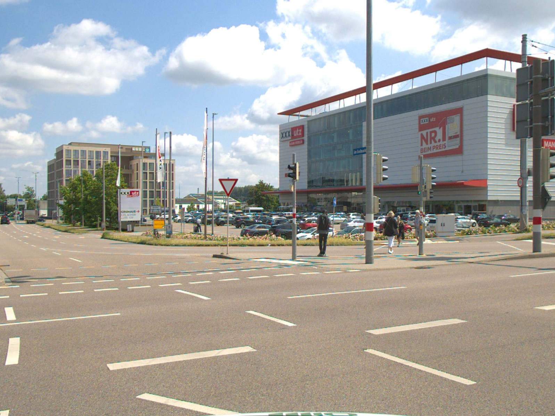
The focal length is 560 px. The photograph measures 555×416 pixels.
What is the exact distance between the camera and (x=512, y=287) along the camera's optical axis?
10.6m

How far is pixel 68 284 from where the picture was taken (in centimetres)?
1360

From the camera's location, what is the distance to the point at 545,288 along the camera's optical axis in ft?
33.0

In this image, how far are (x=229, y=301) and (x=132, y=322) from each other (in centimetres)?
212

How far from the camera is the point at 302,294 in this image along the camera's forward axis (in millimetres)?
10263

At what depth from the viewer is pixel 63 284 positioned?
13.5 m

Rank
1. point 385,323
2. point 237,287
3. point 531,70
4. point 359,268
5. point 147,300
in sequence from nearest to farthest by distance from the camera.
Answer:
point 385,323
point 147,300
point 237,287
point 359,268
point 531,70

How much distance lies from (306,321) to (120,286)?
20.8 feet

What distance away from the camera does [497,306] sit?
835 cm

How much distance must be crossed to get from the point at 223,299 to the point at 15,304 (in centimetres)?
383

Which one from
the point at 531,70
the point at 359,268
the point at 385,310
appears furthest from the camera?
the point at 531,70

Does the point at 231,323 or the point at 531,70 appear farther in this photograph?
the point at 531,70

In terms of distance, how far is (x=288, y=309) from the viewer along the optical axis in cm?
884

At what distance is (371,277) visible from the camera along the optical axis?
1295 centimetres

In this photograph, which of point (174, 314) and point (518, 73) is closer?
point (174, 314)

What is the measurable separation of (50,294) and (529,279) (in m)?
9.85

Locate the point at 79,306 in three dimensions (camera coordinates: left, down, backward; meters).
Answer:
(3.49, 1.66, -9.92)

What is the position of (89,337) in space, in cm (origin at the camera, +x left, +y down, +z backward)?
(240, 157, -718)

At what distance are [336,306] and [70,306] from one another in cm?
470

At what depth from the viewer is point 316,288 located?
11.1 metres

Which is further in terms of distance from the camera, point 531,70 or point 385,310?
point 531,70

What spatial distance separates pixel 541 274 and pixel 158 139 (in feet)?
174

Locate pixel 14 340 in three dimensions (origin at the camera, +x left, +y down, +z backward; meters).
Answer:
(3.26, 1.57, -6.99)
